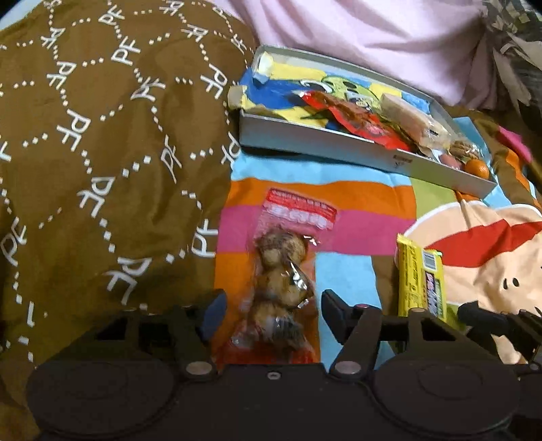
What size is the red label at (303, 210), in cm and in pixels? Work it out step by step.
True span ≈ 6.0 cm
Edge pixels: (265, 199), (335, 220)
Span in the image = √((335 - 265)² + (220 - 199)²) = 73 px
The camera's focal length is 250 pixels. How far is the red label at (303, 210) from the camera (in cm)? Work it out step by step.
Distance from the camera = focal length × true span / span in the image = 250 × 6.0 / 73 = 20.5 cm
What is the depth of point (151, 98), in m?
0.163
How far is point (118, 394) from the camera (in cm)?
4.3
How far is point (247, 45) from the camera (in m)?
0.267
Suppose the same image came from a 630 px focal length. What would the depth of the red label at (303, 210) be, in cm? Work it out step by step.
Distance from the camera = focal length × true span / span in the image = 630 × 6.0 / 73 = 51.8 cm
